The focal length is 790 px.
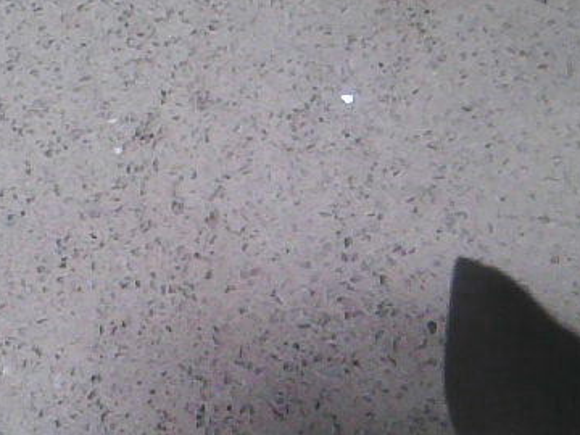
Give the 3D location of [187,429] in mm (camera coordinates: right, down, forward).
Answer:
(-29, 59, 227)

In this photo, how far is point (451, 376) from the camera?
12.4 cm

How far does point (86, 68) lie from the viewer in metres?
0.26

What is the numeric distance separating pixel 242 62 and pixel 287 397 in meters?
0.11

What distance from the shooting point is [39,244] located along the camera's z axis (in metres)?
0.24

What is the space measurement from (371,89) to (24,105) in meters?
0.12

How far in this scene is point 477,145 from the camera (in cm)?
26.2

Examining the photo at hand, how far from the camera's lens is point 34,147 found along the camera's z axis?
0.25 meters

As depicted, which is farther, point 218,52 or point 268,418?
point 218,52

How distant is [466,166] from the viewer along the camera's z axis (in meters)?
0.26

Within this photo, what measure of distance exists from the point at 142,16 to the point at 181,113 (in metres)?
0.04

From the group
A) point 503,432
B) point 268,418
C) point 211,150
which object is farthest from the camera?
point 211,150

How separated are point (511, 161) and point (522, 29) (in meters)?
0.05

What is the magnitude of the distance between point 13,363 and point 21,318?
0.01 metres

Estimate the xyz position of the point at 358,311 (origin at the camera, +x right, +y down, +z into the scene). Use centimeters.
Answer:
(2.0, 2.7, 24.2)

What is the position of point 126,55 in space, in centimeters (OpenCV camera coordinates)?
(-5.5, -5.5, 26.3)

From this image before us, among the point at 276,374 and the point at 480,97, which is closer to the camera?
the point at 276,374

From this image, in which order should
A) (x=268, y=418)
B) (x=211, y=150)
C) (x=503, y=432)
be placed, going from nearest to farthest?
(x=503, y=432) < (x=268, y=418) < (x=211, y=150)

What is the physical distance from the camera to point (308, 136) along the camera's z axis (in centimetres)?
25.8

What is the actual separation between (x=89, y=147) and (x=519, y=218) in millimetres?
136

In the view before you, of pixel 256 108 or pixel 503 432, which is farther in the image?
pixel 256 108

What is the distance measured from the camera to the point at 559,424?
0.09 m

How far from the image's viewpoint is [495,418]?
10.8 centimetres
